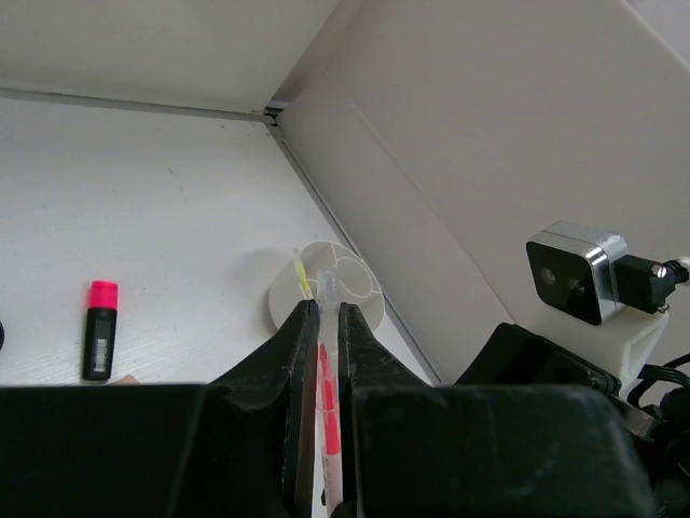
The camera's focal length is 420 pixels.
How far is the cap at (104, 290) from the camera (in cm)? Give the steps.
Actual span ≈ 3.0 cm
Endpoints: (102, 307), (106, 280)
Apparent span = √((106 - 102)² + (307 - 280)²) = 27 px
Depth = focal length · actual span / apparent span = 420 · 3.0 / 27 = 46.7 cm
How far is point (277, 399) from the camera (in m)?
0.064
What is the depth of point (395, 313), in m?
0.810
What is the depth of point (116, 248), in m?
0.493
